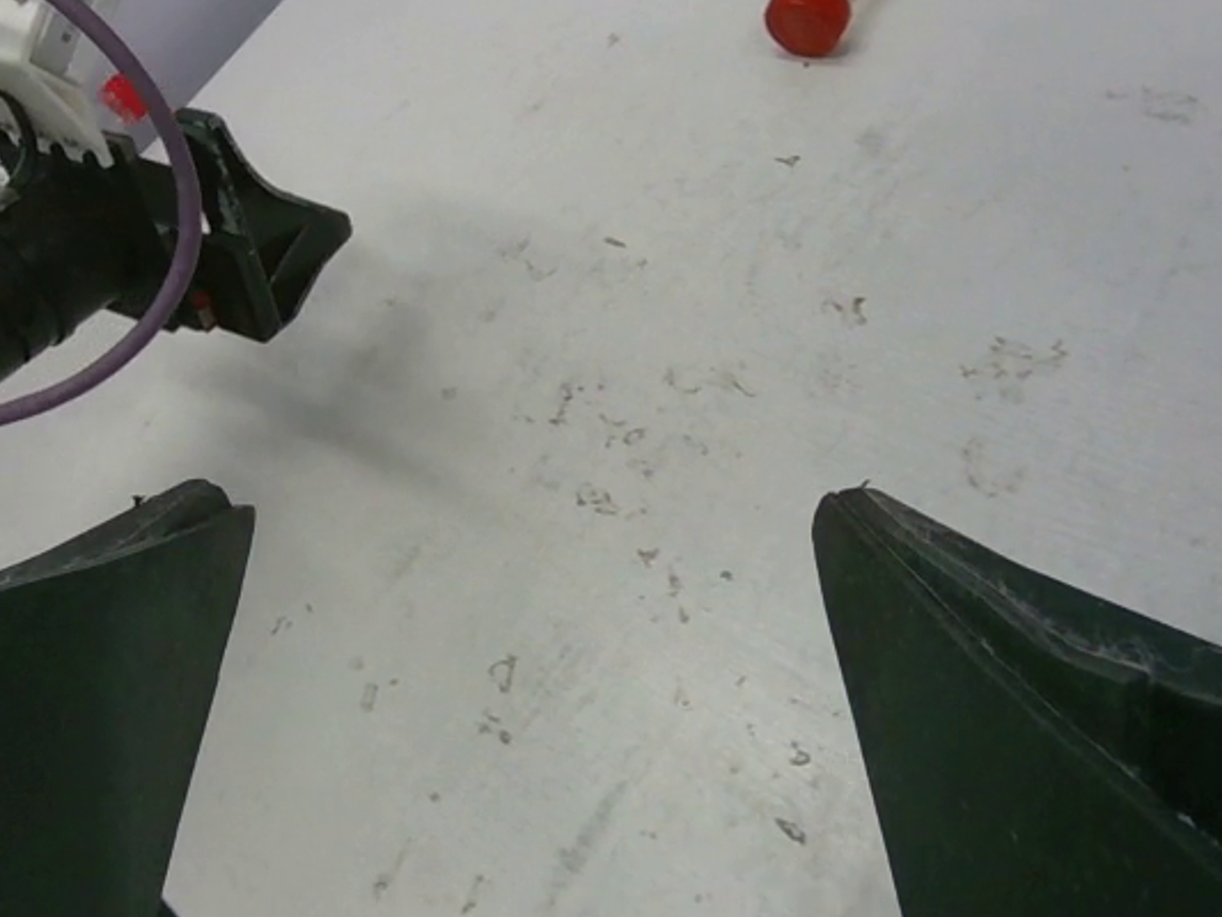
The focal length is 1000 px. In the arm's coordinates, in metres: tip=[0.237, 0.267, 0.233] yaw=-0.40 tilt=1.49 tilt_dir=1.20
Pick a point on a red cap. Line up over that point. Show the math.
Red cap: pixel (808, 14)
Where the gripper would land: (799, 814)
Offset right in the picture ≈ 0.063 m
Offset up in the picture ≈ 0.358 m
Picture right, in the arm's axes = (cos(yaw), sin(yaw)) = (cos(-0.40), sin(-0.40)) = (0.921, -0.389)
Picture up, in the arm's axes = (-sin(yaw), cos(yaw)) = (0.389, 0.921)
Move = offset right × picture right + offset up × picture up = 0.063 × (0.921, -0.389) + 0.358 × (0.389, 0.921) = (0.197, 0.305) m
Goal = tip + move = (0.237, 0.267) + (0.197, 0.305) = (0.434, 0.572) m
Distance to move = √(0.197² + 0.305²) = 0.363 m
Lined up already (within 0.02 m)? 0.363 ≥ 0.02, so no
